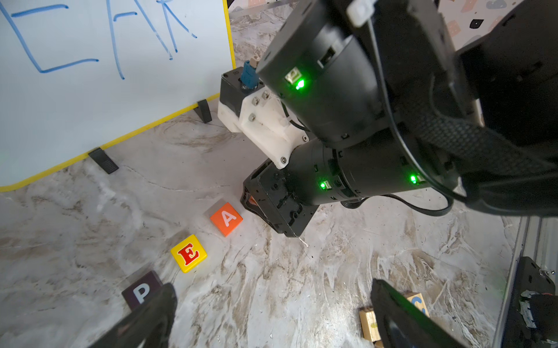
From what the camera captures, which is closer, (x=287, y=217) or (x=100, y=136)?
(x=287, y=217)

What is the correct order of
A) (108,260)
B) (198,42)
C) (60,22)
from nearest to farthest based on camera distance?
(60,22) → (108,260) → (198,42)

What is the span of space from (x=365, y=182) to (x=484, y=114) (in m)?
0.064

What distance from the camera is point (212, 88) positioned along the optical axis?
0.289 meters

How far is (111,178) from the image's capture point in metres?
0.240

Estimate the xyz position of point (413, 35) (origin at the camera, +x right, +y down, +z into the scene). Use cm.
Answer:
(4.9, -4.9, 7.0)

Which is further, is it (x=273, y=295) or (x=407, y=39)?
(x=273, y=295)

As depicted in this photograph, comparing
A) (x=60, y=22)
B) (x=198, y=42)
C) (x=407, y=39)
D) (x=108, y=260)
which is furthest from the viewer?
(x=198, y=42)

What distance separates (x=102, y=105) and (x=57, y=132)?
0.046 m

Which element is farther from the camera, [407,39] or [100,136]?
[100,136]

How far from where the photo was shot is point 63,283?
194 mm

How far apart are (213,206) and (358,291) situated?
0.229 m

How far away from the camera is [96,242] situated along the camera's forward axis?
0.699ft

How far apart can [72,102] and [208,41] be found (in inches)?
6.32

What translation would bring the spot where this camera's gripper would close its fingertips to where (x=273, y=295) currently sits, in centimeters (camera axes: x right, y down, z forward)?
(-0.3, 8.2, 14.7)

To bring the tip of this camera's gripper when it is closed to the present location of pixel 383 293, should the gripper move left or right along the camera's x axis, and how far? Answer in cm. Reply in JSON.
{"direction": "right", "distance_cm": 4.6}

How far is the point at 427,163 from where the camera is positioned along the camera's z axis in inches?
4.01

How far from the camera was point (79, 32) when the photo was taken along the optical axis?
0.573 feet

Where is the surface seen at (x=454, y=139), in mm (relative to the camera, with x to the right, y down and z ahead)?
(76, -17, 83)

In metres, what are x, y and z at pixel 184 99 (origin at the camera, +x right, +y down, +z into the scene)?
(-0.126, -0.105, 0.271)

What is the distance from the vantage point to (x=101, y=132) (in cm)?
22.3

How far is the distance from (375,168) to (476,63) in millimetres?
71

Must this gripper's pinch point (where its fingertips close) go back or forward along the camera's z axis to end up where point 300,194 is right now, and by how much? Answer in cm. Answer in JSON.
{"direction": "forward", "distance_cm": 8.2}

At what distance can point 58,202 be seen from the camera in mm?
216

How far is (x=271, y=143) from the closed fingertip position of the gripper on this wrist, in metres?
0.117

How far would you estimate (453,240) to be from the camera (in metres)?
0.354

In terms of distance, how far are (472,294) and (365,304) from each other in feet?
0.693
